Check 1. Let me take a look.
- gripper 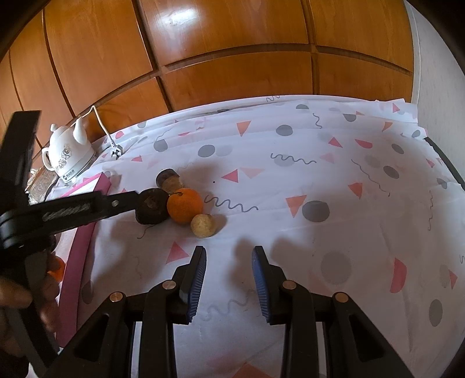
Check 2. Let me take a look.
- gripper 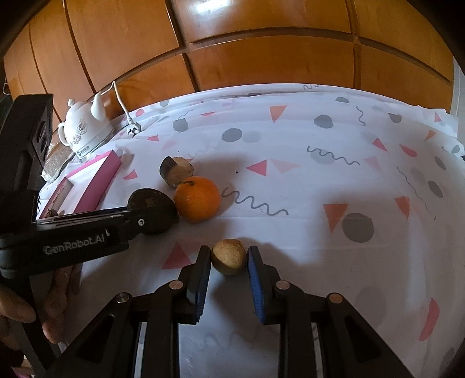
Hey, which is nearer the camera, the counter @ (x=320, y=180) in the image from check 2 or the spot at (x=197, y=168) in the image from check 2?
counter @ (x=320, y=180) in the image from check 2
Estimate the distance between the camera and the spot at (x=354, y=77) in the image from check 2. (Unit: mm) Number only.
247
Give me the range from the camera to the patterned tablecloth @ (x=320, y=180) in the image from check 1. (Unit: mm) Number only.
204
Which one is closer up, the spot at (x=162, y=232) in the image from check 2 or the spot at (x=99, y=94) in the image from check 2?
spot at (x=162, y=232) in the image from check 2
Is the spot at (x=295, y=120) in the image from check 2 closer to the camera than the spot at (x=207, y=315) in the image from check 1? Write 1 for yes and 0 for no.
0
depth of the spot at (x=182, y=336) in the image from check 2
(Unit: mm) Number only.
94
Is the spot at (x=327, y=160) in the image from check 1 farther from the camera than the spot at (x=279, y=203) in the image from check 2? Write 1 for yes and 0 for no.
1
